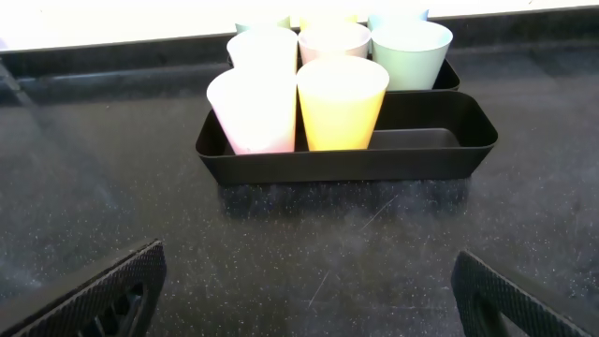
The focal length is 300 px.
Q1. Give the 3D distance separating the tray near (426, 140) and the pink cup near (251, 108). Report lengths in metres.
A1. 0.189

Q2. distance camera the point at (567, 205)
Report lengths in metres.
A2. 0.249

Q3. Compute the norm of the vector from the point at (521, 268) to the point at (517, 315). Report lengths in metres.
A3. 0.191

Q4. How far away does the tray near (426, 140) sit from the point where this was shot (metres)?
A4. 0.315

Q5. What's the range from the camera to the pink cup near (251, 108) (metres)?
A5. 0.236

